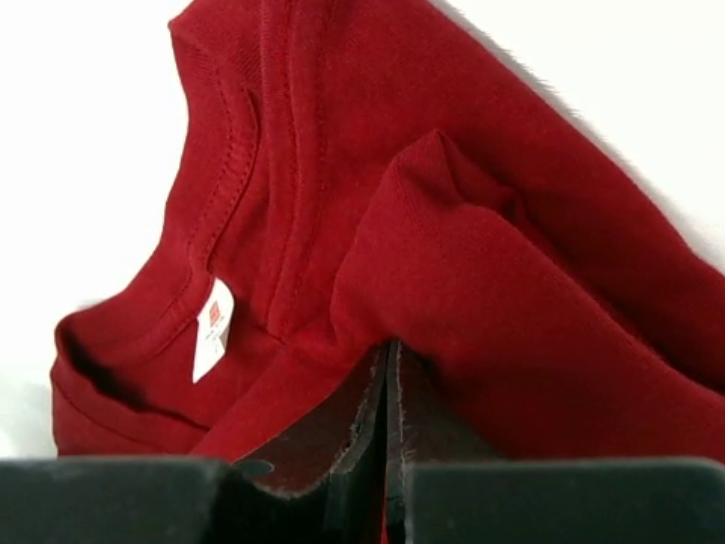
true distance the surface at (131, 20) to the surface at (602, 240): 14.0 cm
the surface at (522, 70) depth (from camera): 12.5 cm
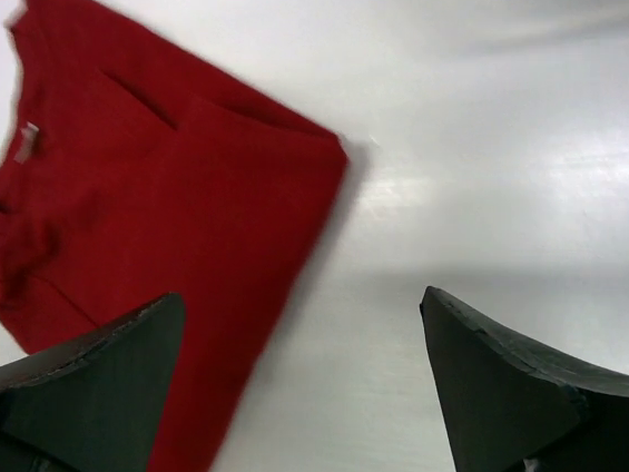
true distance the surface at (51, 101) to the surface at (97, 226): 10.2 cm
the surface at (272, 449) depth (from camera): 27.2 cm
